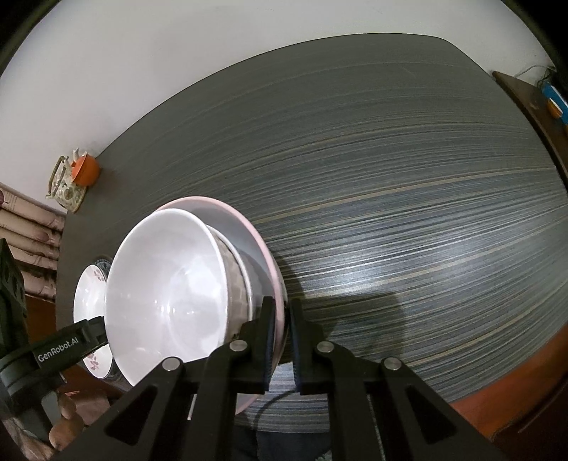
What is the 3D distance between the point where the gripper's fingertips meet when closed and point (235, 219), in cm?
6.0

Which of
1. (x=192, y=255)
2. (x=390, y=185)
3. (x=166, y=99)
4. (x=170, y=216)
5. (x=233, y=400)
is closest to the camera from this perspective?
(x=233, y=400)

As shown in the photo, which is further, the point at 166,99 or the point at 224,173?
the point at 166,99

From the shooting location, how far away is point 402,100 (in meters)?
0.194

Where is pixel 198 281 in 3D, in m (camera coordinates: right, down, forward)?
(-0.060, 0.028, 0.156)

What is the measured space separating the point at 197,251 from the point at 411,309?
0.168 metres

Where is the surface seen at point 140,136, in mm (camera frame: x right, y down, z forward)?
(-298, -231, 367)

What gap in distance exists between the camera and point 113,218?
0.315 meters

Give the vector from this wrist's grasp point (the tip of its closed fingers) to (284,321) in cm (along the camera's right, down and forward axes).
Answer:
(0.2, 0.5, -1.7)

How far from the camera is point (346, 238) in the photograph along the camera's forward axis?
179 millimetres

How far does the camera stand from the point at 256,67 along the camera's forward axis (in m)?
0.300

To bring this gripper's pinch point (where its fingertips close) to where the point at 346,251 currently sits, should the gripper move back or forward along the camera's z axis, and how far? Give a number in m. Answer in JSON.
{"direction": "forward", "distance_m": 0.047}

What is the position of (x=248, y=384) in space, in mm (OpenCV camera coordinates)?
(-11, 49, 66)

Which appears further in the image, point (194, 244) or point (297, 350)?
point (194, 244)

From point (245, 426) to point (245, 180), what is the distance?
25.5 centimetres

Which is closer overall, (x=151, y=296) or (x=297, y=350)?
(x=297, y=350)

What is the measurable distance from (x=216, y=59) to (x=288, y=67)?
0.166m

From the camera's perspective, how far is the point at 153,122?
1.193ft

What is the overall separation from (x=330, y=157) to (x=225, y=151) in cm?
13.1

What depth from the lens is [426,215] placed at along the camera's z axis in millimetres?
160

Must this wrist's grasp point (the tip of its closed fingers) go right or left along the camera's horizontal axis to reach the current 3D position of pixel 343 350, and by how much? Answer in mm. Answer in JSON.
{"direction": "right", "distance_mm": 23}

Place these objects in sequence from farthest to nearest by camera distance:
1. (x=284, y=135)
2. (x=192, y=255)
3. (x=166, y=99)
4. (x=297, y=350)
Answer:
(x=166, y=99), (x=284, y=135), (x=192, y=255), (x=297, y=350)

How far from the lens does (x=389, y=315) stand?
15.1 centimetres

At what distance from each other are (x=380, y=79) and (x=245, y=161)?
0.709ft

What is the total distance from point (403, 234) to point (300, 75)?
269 millimetres

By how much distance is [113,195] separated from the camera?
34.0cm

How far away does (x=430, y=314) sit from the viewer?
139mm
